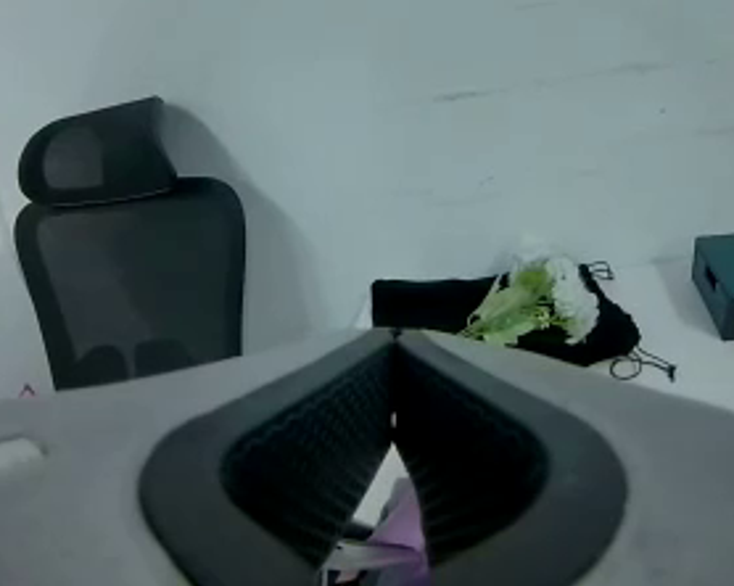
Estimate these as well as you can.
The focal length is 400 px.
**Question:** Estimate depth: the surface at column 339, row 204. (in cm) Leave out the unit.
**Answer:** 63.1

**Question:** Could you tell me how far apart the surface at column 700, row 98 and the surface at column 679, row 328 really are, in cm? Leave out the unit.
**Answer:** 32.2

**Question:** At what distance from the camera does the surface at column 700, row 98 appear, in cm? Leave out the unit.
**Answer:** 40.7

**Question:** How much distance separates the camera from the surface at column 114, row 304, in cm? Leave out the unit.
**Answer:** 71.1

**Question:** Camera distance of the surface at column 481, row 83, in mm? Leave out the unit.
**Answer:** 474

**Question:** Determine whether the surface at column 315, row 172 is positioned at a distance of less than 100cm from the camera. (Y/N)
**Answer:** Y

